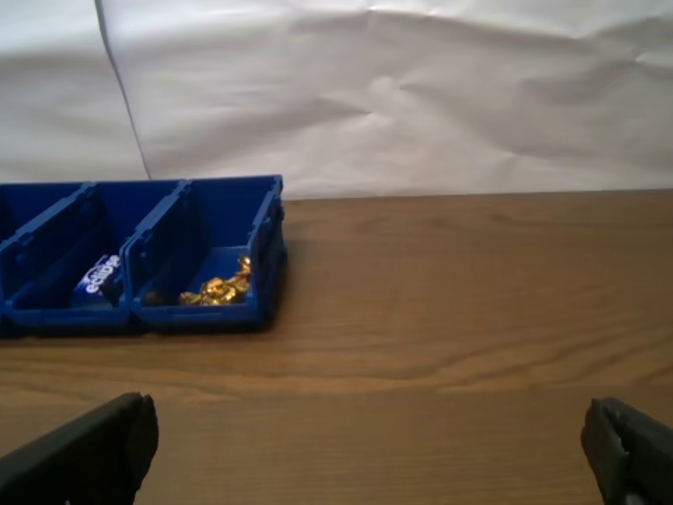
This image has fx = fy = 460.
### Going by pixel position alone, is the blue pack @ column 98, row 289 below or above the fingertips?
above

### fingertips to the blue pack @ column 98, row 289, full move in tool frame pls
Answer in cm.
23.5 left, 13.1 down, 24.5 forward

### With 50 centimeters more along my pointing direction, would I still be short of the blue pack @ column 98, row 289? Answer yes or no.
no

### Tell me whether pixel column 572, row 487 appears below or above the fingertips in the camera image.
below

